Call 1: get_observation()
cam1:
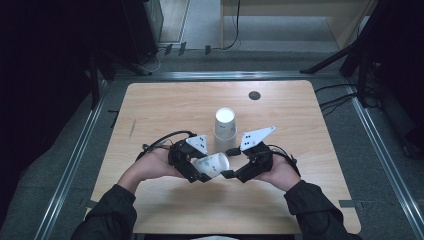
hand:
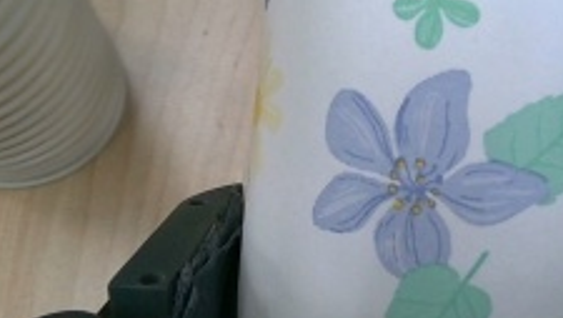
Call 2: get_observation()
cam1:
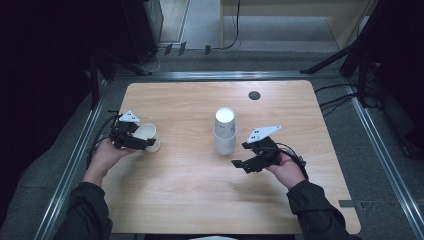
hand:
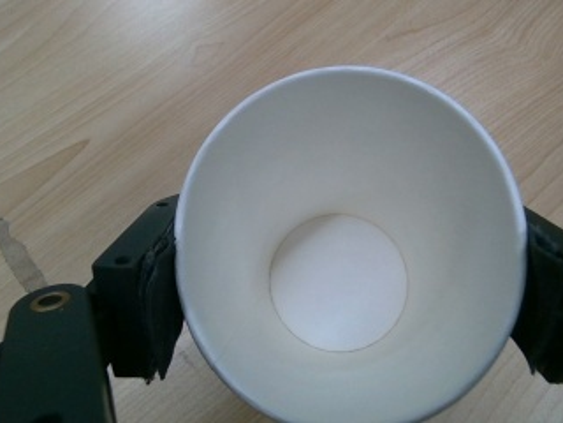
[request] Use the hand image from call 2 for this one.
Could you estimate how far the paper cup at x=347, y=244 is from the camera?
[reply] About 0.148 m from the camera.
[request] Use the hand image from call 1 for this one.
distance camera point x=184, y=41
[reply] I'd say 0.221 m.
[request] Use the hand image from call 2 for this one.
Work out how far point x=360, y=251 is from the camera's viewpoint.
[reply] Roughly 0.145 m.
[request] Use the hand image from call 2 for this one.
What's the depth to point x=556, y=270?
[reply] Roughly 0.070 m.
